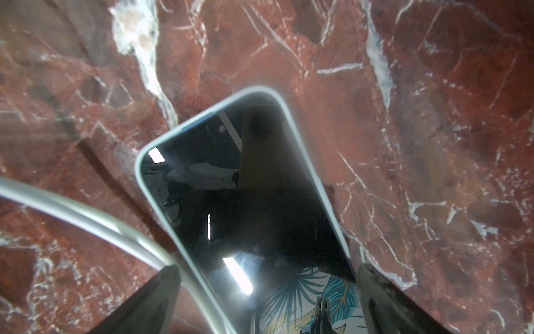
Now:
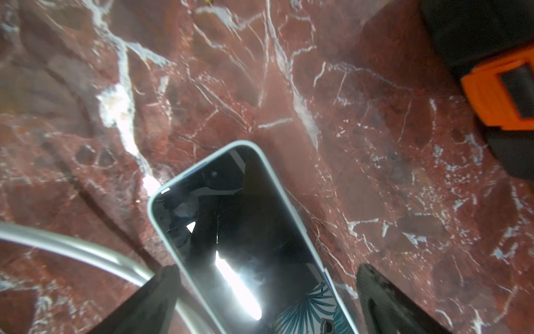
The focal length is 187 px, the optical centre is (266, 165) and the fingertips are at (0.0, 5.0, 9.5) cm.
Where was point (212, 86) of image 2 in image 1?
[263, 9]
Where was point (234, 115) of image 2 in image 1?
[288, 54]
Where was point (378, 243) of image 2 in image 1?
[440, 231]
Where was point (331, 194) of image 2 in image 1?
[395, 167]
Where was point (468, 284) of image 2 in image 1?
[532, 285]
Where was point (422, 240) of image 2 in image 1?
[493, 232]
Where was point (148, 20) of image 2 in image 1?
out of view
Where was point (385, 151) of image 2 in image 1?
[471, 119]
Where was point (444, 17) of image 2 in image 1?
out of view
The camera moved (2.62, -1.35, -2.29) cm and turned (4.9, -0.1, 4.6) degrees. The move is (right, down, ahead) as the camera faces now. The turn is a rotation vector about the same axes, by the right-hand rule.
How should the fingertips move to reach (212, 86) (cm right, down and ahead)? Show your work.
In image 1: (263, 9)
Lens distortion: small
With the camera's turn undone = (263, 9) rotated by (-4.9, 0.1, -4.6) degrees = (252, 35)
Shift in y = 35 - 86 = -51 px
Pixels from centre = 35 - 165 = -130 px
Depth = (focal length × move down - pixels from centre × move ahead) / shift = (187 × (-1.35) - (-130) × (-2.29)) / (-51) = (-252.45 - 297.7) / (-51) = -550.15 / (-51) = 10.8 cm
Right of the camera ≈ -3.1 cm
Down from the camera ≈ -4.3 cm
From the fingertips = (right, down, depth) - fingertips = (-3.1, -4.3, 10.8) - (0.0, 5.0, 9.5) = (-3.1, -9.3, 1.3) cm
Is that point where the fingertips would close? no
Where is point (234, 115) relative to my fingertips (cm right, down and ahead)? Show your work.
In image 1: (288, 54)
Lens distortion: small
With the camera's turn undone = (288, 54) rotated by (-4.9, 0.1, -4.6) degrees = (279, 73)
Shift in x = 279 - 234 = 45 px
Pixels from centre = 279 - 266 = 13 px
Depth = (focal length × move right - pixels from centre × move ahead) / shift = (187 × 2.62 - 13 × (-2.29)) / 45 = (489.94 - (-29.77)) / 45 = 519.71 / 45 = 11.5 cm
Right of the camera ≈ -2.0 cm
Down from the camera ≈ -2.9 cm
From the fingertips = (right, down, depth) - fingertips = (-2.0, -2.9, 11.5) - (0.0, 5.0, 9.5) = (-2.0, -7.9, 2.0) cm
Is that point where the fingertips would close? no
